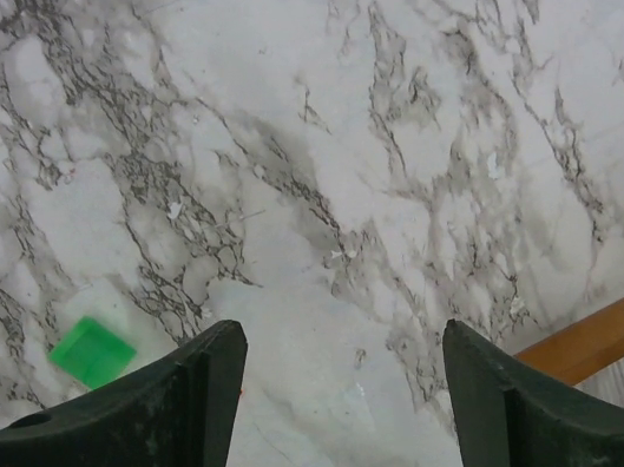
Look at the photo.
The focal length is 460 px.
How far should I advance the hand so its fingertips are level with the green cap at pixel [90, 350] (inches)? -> 1.2
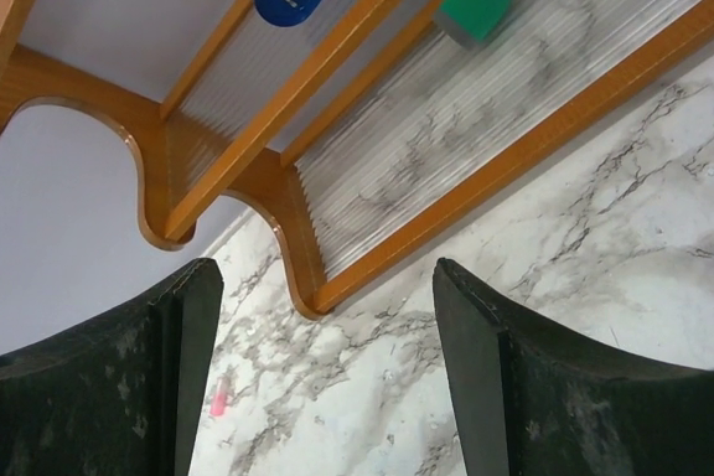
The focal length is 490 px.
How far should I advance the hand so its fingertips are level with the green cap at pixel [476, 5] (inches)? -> 10.4
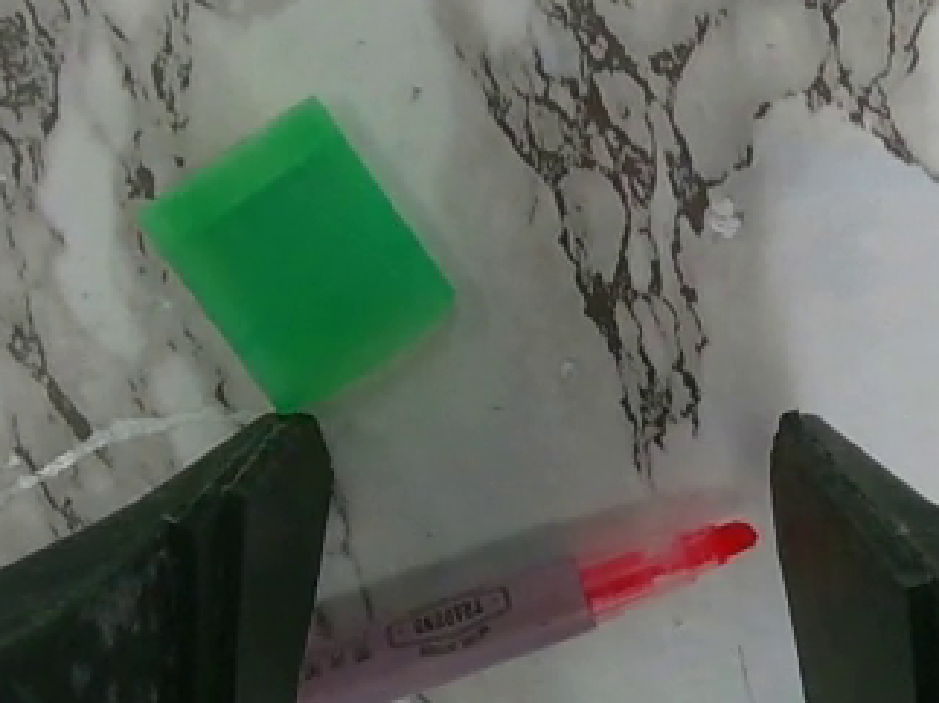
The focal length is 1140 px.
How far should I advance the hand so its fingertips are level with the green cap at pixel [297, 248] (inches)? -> 0.4
